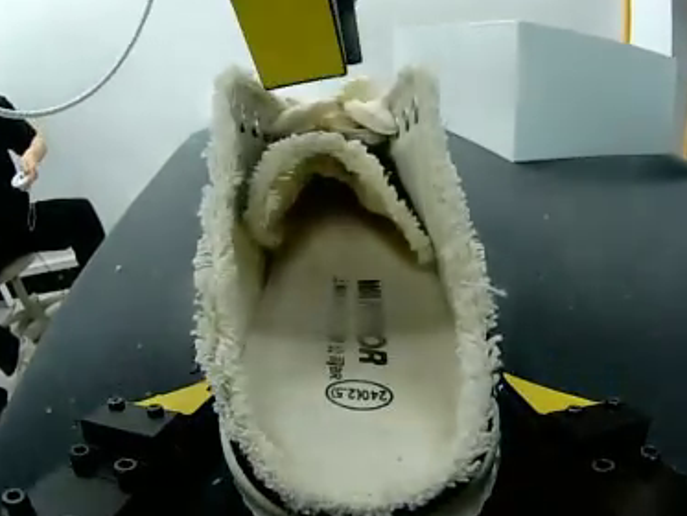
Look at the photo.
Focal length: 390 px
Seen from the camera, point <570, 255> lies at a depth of 7.8 in.
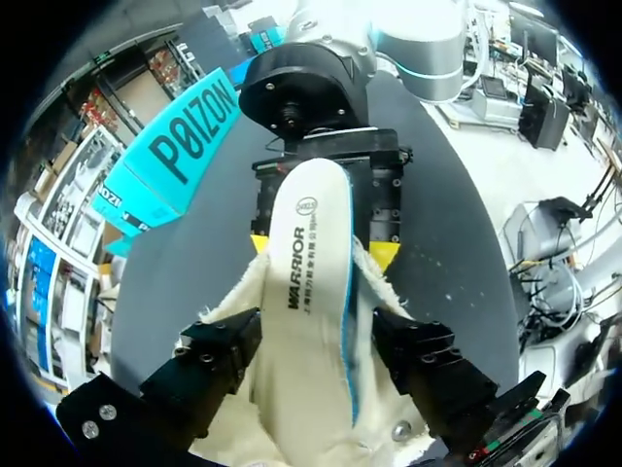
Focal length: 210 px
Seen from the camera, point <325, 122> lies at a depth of 5.4 in.
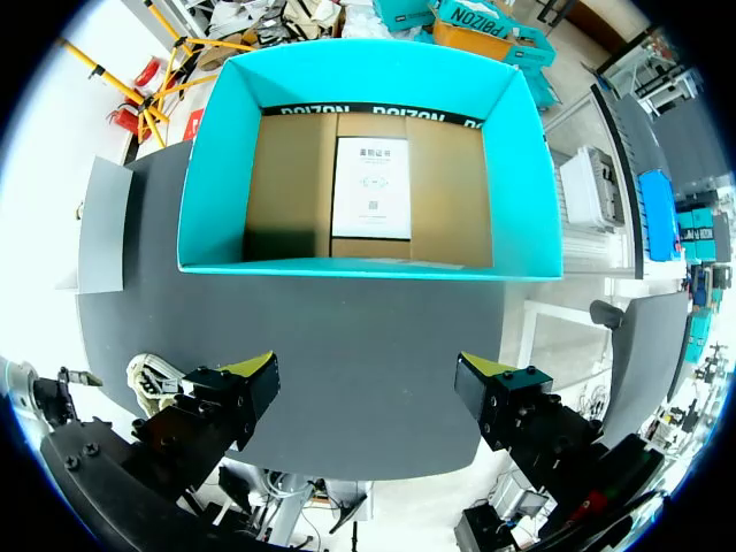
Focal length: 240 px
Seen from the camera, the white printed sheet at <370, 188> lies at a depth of 13.8 in.
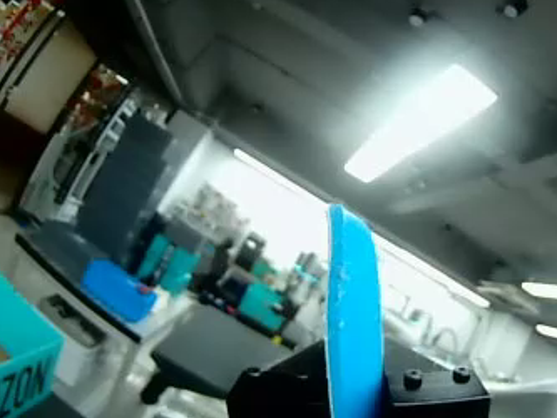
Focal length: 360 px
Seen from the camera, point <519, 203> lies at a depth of 112.6 in.
